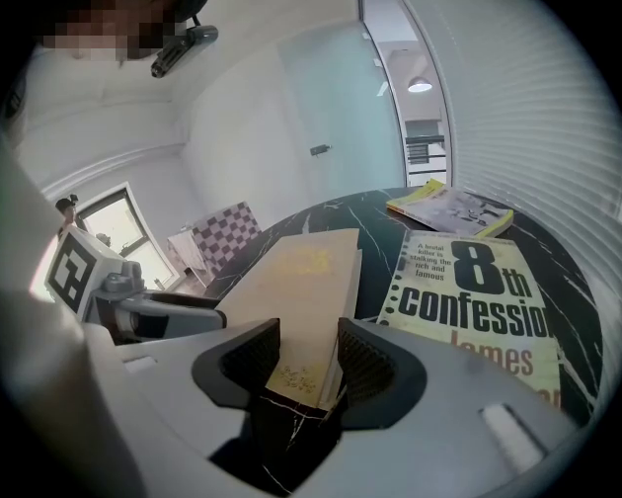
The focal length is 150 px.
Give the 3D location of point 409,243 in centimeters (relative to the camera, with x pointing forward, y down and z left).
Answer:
(17.3, -0.7, -12.8)

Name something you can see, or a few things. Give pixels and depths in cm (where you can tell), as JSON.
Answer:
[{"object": "paperback", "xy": [479, 303]}, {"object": "magazine", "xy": [449, 210], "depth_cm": 24.0}]

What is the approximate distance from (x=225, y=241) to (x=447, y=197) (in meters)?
1.37

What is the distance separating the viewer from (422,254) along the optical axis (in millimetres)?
151

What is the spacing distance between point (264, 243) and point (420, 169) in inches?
74.48

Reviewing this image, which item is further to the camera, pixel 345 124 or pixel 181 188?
pixel 181 188

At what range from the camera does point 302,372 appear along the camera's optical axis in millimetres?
94

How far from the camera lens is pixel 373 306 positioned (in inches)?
6.20

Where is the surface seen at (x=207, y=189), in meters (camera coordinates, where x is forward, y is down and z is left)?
(1.940, -0.917, 1.594)

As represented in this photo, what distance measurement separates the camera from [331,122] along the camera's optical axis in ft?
3.65

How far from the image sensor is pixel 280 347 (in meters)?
0.11

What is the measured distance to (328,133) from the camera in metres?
1.18

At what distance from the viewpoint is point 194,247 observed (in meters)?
1.00

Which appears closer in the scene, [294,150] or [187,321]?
[187,321]

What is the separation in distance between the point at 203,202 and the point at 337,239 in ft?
8.99

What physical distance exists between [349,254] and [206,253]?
1170mm

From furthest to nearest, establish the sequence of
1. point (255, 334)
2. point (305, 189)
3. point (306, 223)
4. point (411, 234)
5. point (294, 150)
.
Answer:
point (305, 189)
point (294, 150)
point (306, 223)
point (411, 234)
point (255, 334)

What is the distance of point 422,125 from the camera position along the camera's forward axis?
1.47 metres
